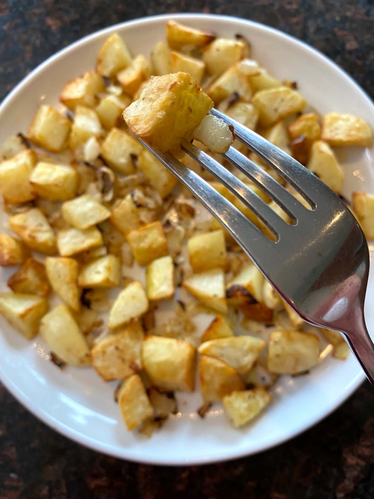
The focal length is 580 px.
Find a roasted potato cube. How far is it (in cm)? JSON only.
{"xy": [162, 111], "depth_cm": 18.7}
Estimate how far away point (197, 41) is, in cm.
28.0
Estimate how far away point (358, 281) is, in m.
0.206
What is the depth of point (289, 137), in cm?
27.8
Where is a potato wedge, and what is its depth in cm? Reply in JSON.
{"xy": [65, 336], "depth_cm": 25.9}
